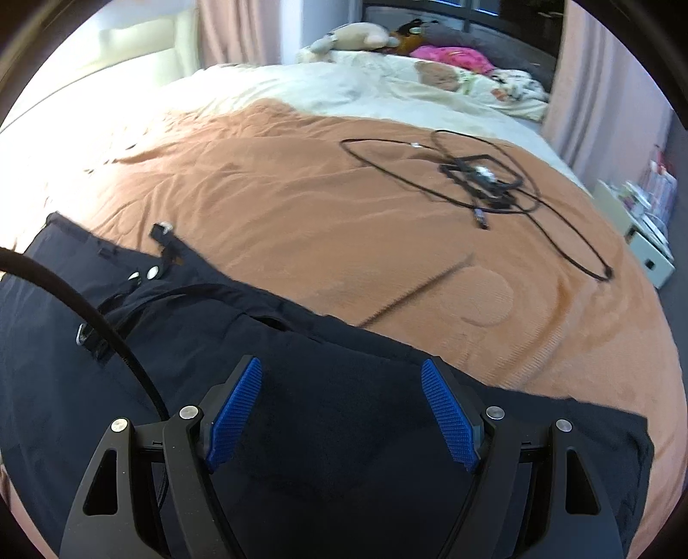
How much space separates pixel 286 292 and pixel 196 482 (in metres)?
0.16

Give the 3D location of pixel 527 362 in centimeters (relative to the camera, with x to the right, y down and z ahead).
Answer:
(14.4, 5.5, 16.5)

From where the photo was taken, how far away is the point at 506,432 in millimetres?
60

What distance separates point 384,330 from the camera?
0.18 meters

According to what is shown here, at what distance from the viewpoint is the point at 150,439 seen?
60 mm

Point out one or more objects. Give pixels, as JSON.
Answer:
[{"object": "orange blanket", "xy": [344, 207]}, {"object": "dark navy pants", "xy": [301, 409]}]

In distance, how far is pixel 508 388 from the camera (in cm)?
15.3

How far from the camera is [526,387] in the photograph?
15.3 centimetres

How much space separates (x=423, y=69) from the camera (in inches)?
28.47

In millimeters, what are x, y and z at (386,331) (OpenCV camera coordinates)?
(32, 28, 184)

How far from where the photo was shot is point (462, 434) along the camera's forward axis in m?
0.07

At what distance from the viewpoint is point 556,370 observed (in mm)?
160
